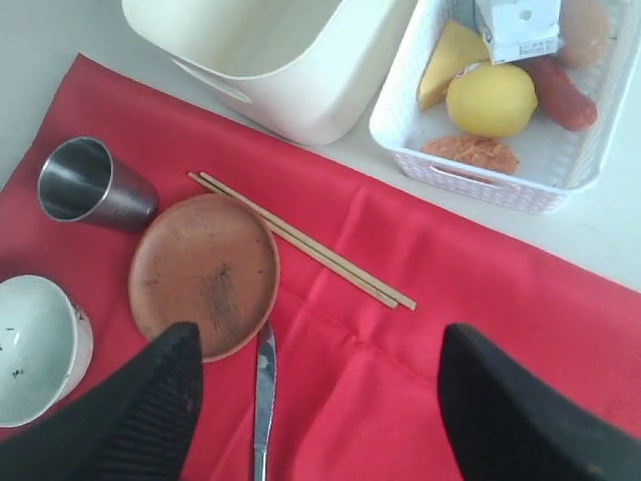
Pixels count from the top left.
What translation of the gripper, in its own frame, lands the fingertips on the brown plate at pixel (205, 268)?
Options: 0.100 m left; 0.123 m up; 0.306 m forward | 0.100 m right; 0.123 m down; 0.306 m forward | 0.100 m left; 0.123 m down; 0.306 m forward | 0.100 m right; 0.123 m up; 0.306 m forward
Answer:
0.100 m left; 0.123 m down; 0.306 m forward
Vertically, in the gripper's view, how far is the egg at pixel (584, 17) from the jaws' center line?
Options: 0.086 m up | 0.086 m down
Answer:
0.086 m up
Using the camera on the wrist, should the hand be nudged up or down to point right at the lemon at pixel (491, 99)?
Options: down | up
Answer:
up
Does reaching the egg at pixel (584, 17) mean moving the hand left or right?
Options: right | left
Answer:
right
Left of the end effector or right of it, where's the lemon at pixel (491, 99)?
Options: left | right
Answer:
right
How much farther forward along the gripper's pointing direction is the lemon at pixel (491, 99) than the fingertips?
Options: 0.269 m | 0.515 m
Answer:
0.269 m
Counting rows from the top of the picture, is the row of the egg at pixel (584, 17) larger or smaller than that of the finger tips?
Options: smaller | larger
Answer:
smaller
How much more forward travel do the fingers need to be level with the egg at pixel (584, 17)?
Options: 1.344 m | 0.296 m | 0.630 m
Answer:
0.296 m
